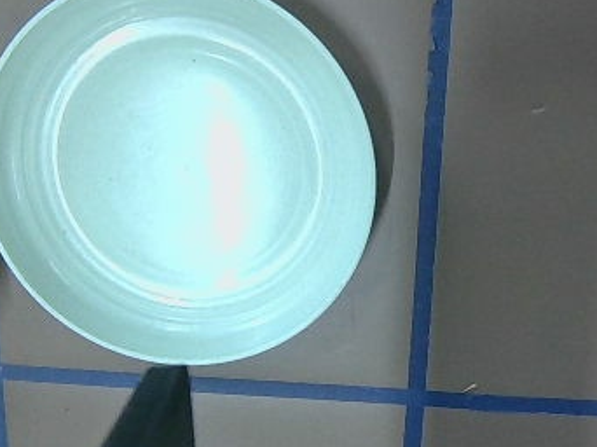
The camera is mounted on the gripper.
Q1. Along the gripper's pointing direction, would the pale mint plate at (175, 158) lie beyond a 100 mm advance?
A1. Yep.

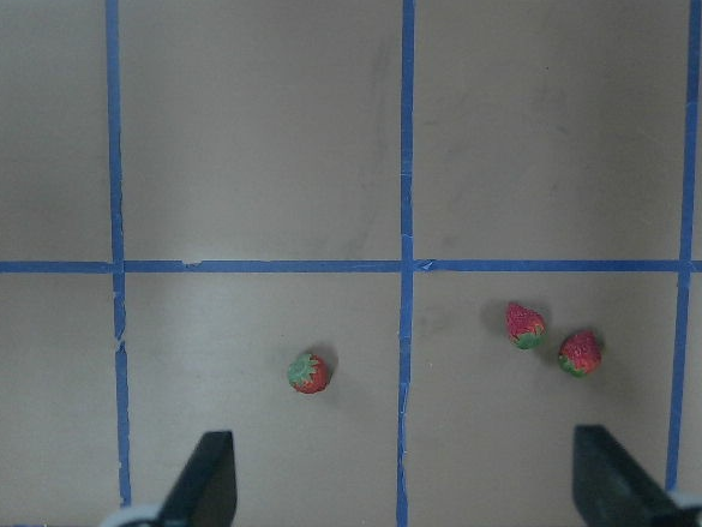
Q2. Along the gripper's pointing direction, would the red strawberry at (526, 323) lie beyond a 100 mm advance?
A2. Yep.

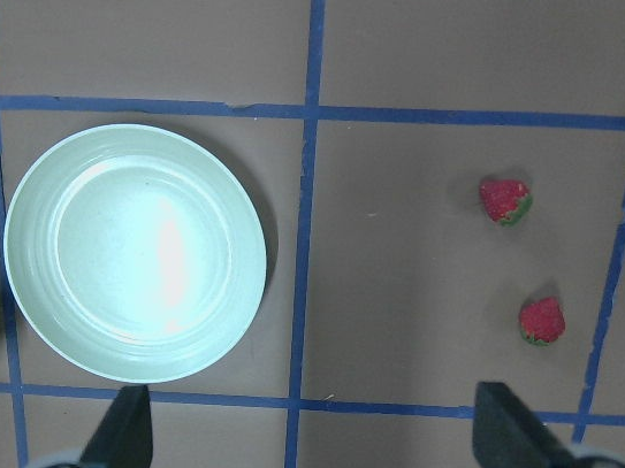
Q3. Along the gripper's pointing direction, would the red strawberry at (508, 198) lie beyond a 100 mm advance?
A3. Yep.

